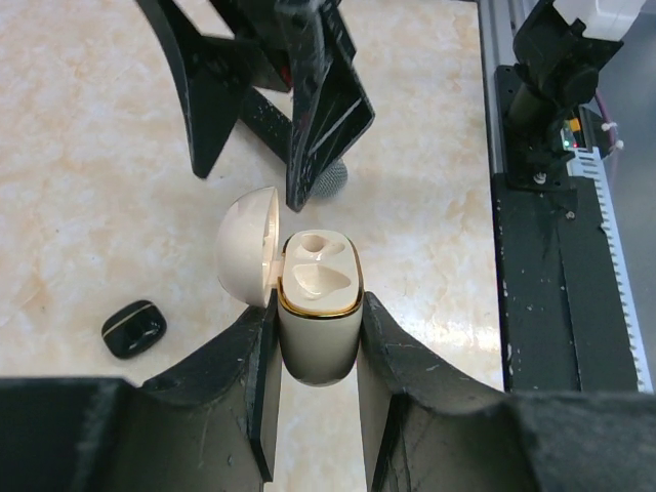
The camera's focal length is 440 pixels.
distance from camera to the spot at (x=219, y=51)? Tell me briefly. The spot at (x=219, y=51) lies at roughly 29.2 cm from the camera.
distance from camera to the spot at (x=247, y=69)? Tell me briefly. The spot at (x=247, y=69) lies at roughly 30.8 cm from the camera.
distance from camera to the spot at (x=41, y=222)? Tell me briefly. The spot at (x=41, y=222) lies at roughly 45.9 cm from the camera.
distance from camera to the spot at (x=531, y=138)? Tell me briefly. The spot at (x=531, y=138) lies at roughly 52.3 cm from the camera.
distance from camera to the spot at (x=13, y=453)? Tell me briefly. The spot at (x=13, y=453) lies at roughly 3.0 cm from the camera.
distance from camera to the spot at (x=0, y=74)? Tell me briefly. The spot at (x=0, y=74) lies at roughly 55.9 cm from the camera.
